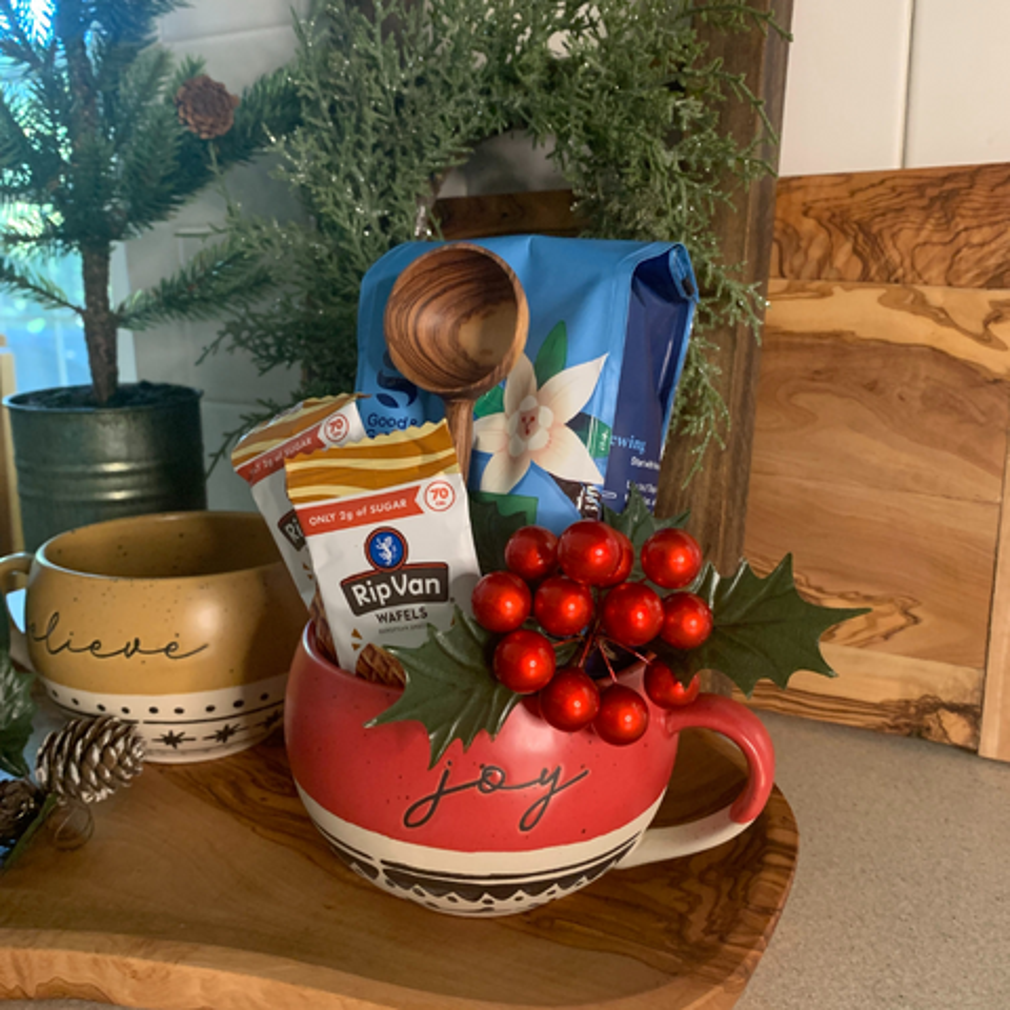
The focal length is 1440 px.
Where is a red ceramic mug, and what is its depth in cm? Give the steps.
Location: (495, 794)
Edges: (297, 781), (760, 811)
Span in the image = sqrt((760 - 297)**2 + (811 - 781)**2) = 464 px
Real span ~ 14.2 cm
Depth = focal length * real span / span in the image = 1440 * 14.2 / 464 = 44.1 cm
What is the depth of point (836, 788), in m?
0.613
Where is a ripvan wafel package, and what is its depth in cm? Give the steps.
Location: (386, 537)
Edges: (379, 436), (394, 644)
Span in the image = sqrt((394 - 379)**2 + (644 - 436)**2) = 209 px
Real span ~ 6.6 cm
Depth = focal length * real span / span in the image = 1440 * 6.6 / 209 = 45.5 cm
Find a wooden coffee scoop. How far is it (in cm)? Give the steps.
Location: (457, 329)
Edges: (457, 243), (463, 478)
Span in the image = sqrt((463 - 457)**2 + (478 - 243)**2) = 235 px
Real span ~ 8.4 cm
Depth = focal length * real span / span in the image = 1440 * 8.4 / 235 = 51.5 cm
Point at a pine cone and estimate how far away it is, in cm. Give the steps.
Location: (89, 758)
Edges: (36, 775), (142, 743)
Span in the image = sqrt((142 - 36)**2 + (775 - 743)**2) = 111 px
Real span ~ 3.8 cm
Depth = focal length * real span / span in the image = 1440 * 3.8 / 111 = 49.3 cm
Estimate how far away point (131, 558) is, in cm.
59.5
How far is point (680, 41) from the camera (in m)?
0.633
